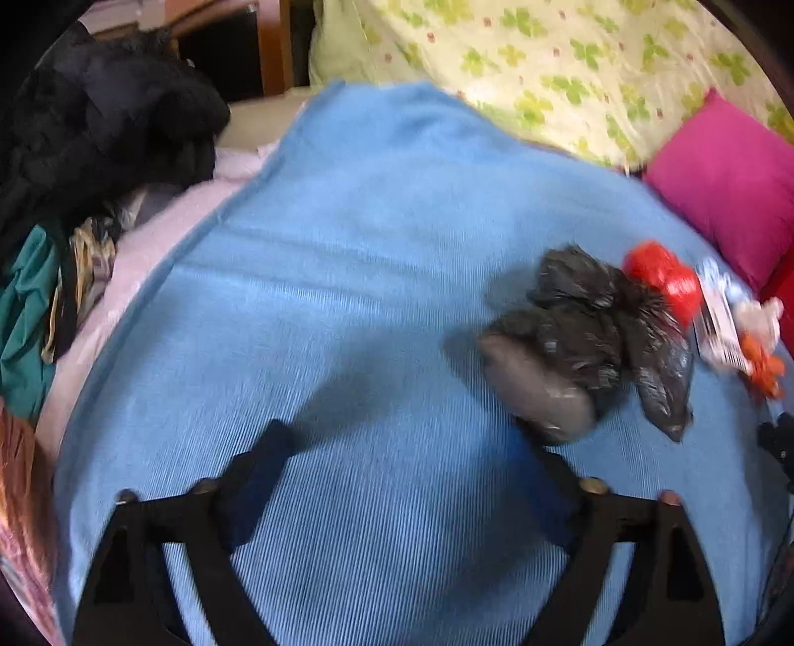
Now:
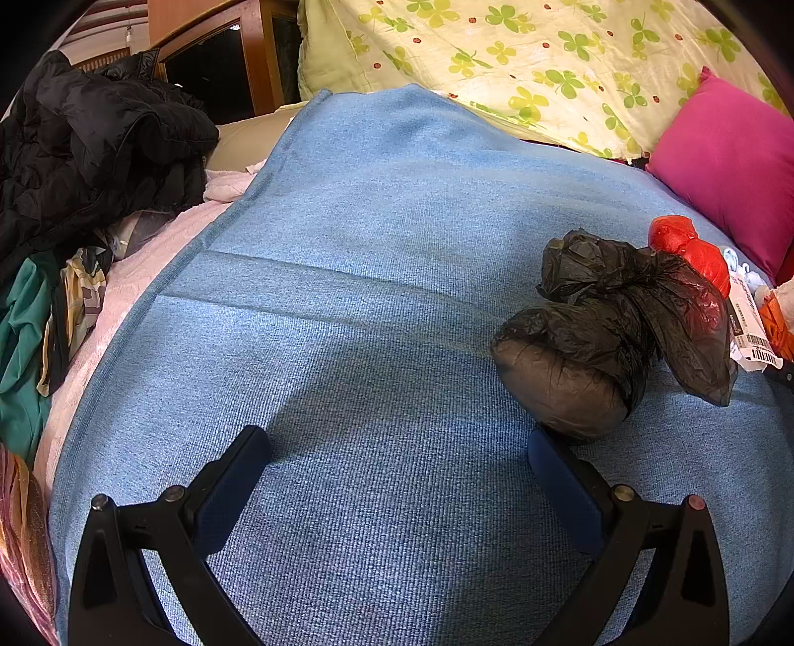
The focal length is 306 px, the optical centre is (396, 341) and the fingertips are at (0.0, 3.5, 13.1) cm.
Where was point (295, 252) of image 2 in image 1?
[313, 232]
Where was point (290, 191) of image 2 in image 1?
[303, 175]
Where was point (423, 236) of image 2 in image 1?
[431, 227]
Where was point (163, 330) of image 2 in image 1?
[182, 298]
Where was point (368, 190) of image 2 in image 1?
[379, 179]
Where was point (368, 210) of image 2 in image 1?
[381, 199]
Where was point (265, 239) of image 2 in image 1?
[283, 218]
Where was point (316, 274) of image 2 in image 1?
[335, 253]
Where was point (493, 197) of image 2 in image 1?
[494, 195]
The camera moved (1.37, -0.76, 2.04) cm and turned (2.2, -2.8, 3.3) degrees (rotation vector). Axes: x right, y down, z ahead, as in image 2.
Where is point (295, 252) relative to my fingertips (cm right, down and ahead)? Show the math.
In image 1: (313, 232)
Lens distortion: small
Without the rotation = (313, 232) rotated by (-2.2, 2.8, -3.3) degrees = (324, 251)
Disparity in x = 324 - 295 = 29 px
Pixels from centre = 324 - 396 = -72 px
Depth = (focal length * move right - pixels from centre * move ahead) / disparity = (306 * 1.37 - (-72) * 2.04) / 29 = (419.22 - (-146.88)) / 29 = 566.1 / 29 = 19.5 cm
Right of the camera: about -7.0 cm
Down from the camera: about -6.1 cm
From the fingertips = (right, down, depth) - fingertips = (-7.0, -6.1, 19.5) - (0.0, 3.5, 13.1) = (-7.0, -9.6, 6.4) cm
If I closed now, would that point be between the fingertips? no
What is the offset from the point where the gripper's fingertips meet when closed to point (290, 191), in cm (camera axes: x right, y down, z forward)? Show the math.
In image 1: (303, 175)
Lens distortion: large, but it has little effect on this depth
Without the rotation = (303, 175) rotated by (-2.2, 2.8, -3.3) degrees = (312, 197)
Disparity in x = 312 - 290 = 22 px
Pixels from centre = 312 - 396 = -84 px
Depth = (focal length * move right - pixels from centre * move ahead) / disparity = (306 * 1.37 - (-84) * 2.04) / 22 = (419.22 - (-171.36)) / 22 = 590.58 / 22 = 26.8 cm
Right of the camera: about -10.7 cm
Down from the camera: about -15.1 cm
From the fingertips = (right, down, depth) - fingertips = (-10.7, -15.1, 26.8) - (0.0, 3.5, 13.1) = (-10.7, -18.6, 13.7) cm
If I closed now, would that point be between the fingertips? no
